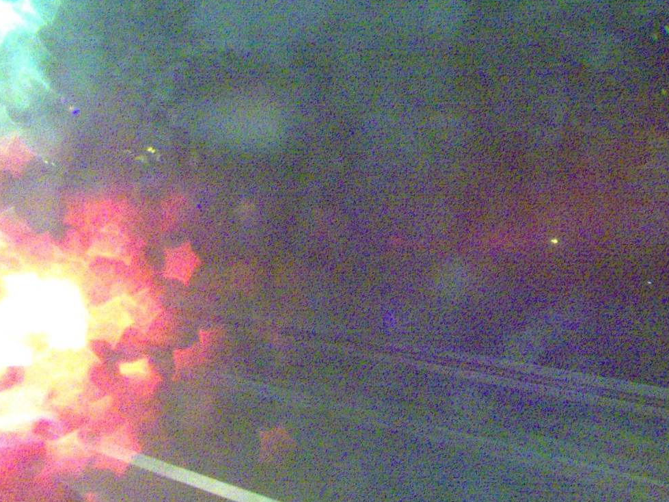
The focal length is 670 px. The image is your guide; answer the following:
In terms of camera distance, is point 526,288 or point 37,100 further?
point 526,288

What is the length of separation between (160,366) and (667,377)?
1060cm

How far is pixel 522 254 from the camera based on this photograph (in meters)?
13.5

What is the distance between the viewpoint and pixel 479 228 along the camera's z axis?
1531 centimetres

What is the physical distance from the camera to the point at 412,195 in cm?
1802

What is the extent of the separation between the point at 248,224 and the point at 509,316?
10.7 m

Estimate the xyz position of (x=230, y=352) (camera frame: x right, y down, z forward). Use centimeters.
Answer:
(-167, 157, 1070)

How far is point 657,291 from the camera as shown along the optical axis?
14.3m

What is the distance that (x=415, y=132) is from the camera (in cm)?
932

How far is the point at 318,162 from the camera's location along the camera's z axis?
23.2m

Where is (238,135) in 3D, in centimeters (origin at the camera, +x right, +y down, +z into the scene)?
(-322, -368, 2233)

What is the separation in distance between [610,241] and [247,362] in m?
8.45

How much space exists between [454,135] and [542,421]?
364 centimetres

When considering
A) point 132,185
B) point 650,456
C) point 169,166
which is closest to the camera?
point 650,456

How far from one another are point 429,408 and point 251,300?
1250 centimetres

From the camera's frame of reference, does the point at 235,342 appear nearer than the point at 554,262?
Yes

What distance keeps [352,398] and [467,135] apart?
3.47 meters

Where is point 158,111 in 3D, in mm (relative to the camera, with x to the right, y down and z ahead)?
(-7958, -6044, 30144)

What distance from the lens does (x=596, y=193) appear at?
709 inches

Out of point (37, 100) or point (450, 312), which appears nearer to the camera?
point (37, 100)

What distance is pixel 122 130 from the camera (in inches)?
542

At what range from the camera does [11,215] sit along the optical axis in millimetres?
32497

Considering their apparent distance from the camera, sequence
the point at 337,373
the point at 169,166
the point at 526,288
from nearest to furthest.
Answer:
the point at 337,373
the point at 526,288
the point at 169,166
